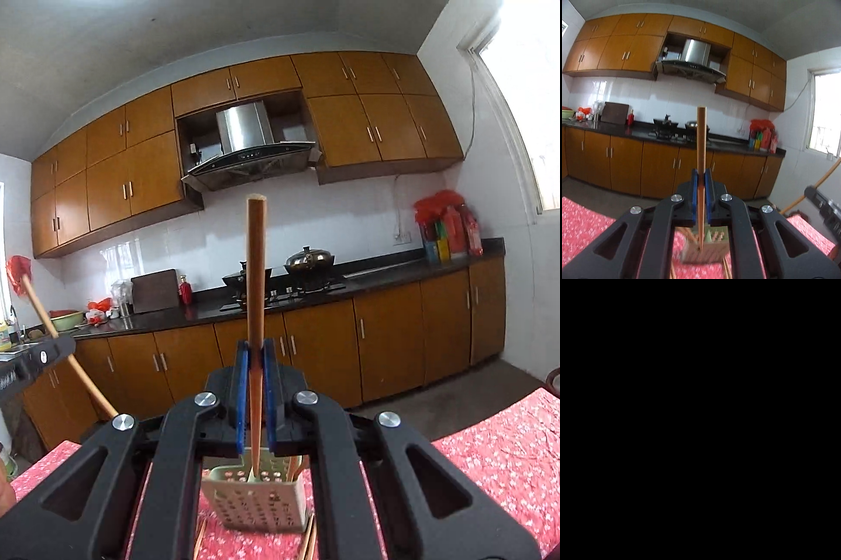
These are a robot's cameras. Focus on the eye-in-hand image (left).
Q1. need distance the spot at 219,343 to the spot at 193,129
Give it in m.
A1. roughly 1.511 m

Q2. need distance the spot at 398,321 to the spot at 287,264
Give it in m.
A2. roughly 0.720 m

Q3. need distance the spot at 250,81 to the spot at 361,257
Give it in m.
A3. roughly 1.461 m

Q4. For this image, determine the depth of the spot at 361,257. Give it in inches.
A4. Somewhere near 72.7 in.

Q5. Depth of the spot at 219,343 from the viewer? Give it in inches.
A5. Roughly 53.1 in.

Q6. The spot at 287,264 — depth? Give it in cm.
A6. Estimated at 156.6 cm.

